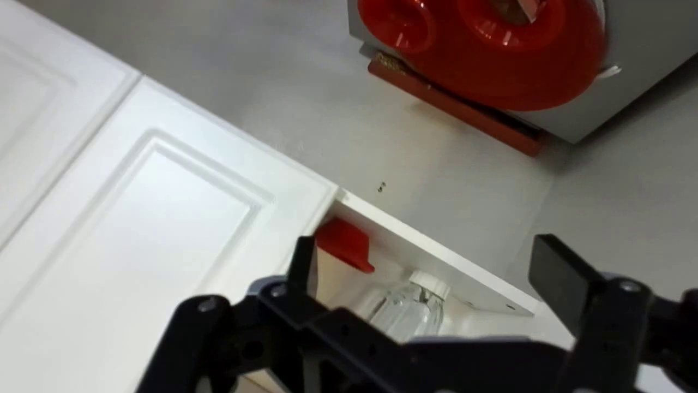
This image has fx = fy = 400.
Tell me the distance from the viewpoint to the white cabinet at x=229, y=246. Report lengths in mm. Approx. 520 mm
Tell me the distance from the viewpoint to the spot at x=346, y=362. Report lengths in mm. Approx. 83 mm
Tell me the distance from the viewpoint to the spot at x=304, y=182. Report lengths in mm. Approx. 545 mm
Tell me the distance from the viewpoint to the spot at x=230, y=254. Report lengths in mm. Approx. 519 mm
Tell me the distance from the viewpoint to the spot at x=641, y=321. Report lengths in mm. Approx. 93 mm
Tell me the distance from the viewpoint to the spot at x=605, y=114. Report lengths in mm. Approx. 718 mm
